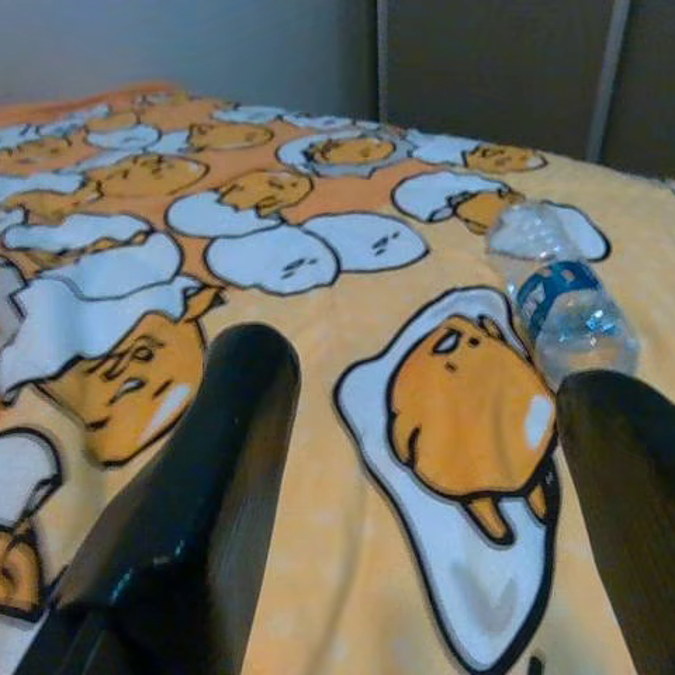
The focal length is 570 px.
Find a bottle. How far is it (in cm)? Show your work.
Pixel: (575, 326)
Edge pixels: (520, 318), (595, 276)
Size in pixels = √((595 - 520)² + (318 - 276)²) = 86 px
Actual size ≈ 5.7 cm
Depth = focal length × actual size / size in pixels = 570 × 5.7 / 86 = 37.8 cm
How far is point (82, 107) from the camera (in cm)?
104.7
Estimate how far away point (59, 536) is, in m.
0.255
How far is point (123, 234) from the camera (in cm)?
57.5
